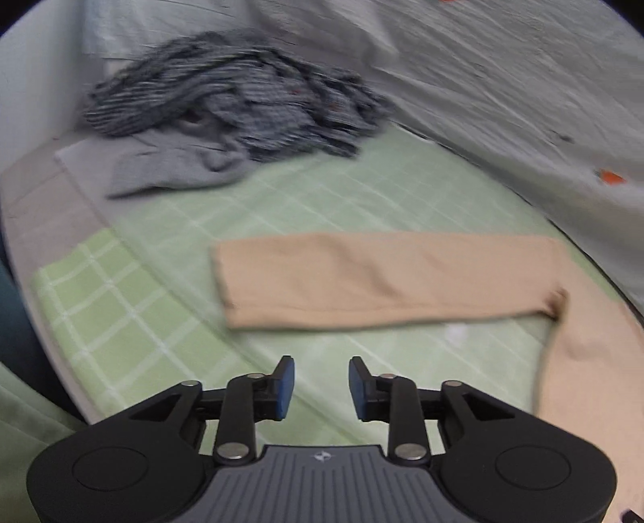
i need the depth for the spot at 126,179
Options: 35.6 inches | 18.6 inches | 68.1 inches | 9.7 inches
9.7 inches
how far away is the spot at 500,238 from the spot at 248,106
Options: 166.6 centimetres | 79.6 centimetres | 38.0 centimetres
38.0 centimetres
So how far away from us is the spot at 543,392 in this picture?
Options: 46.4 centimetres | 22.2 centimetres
22.2 centimetres
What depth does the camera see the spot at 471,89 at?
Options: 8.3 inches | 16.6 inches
16.6 inches
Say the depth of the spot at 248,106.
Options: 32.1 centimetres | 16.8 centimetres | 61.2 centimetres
32.1 centimetres
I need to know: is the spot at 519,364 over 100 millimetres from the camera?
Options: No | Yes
Yes
